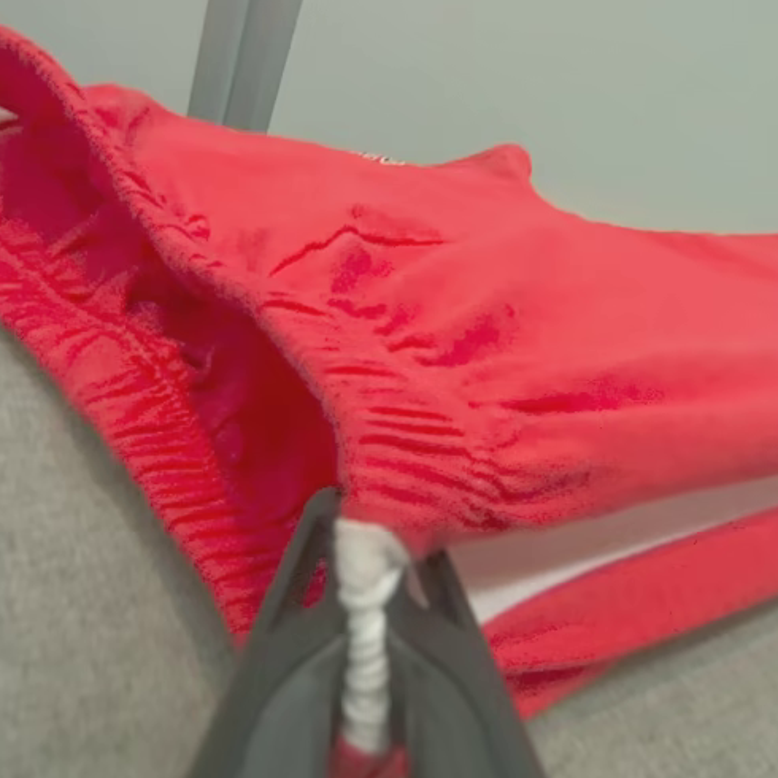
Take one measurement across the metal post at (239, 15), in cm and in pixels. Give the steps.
Physical span ≈ 6.5 cm
Edge pixels: (206, 8), (294, 29)
Span in pixels = sqrt((294 - 206)^2 + (29 - 8)^2) = 90 px
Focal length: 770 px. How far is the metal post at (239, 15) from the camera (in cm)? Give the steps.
Distance = focal length * physical span / span in pixels = 770 * 6.5 / 90 = 55.6 cm
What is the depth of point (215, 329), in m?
0.149
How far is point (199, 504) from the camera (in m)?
0.128
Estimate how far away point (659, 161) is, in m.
0.822
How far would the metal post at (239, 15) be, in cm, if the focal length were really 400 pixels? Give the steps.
Distance = focal length * physical span / span in pixels = 400 * 6.5 / 90 = 28.9 cm
